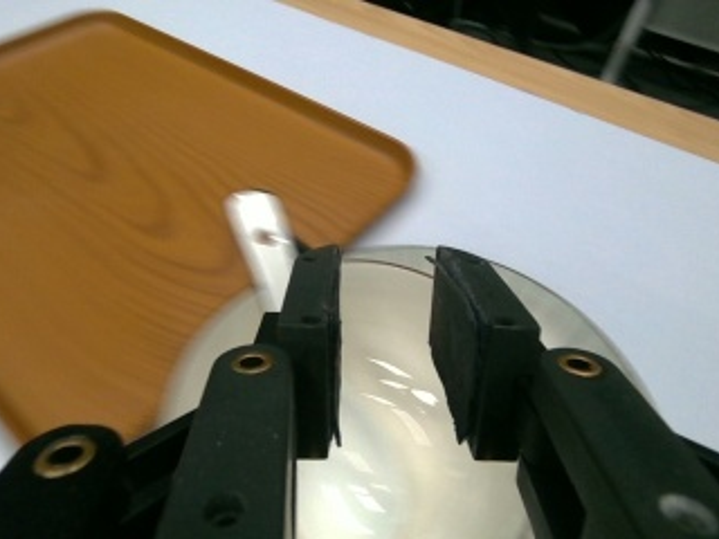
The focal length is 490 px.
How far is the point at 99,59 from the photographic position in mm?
403

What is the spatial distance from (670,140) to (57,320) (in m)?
0.405

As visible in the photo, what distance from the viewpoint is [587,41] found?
1.180 meters

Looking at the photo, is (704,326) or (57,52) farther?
(57,52)

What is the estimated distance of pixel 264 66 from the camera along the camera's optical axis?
398 millimetres

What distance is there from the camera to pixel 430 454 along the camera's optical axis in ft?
0.586

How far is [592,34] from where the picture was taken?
117.7 centimetres

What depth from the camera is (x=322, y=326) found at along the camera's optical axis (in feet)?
0.245

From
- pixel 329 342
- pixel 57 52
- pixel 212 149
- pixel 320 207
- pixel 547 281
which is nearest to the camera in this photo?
pixel 329 342

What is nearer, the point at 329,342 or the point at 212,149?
the point at 329,342

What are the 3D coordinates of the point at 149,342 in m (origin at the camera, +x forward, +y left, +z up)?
(0.237, 0.104, -0.036)

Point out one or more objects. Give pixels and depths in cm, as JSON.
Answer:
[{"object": "spoon handle", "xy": [257, 241], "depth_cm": 17.2}, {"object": "bowl", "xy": [387, 472], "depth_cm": 17.5}]

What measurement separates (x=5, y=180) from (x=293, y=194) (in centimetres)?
19.0

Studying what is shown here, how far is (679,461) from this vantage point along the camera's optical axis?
2.11 inches

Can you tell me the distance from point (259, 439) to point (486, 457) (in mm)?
42

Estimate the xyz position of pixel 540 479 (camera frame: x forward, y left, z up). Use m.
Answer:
(0.072, -0.026, -0.031)

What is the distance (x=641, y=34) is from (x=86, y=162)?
1228mm

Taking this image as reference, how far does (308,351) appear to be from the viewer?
2.95 inches
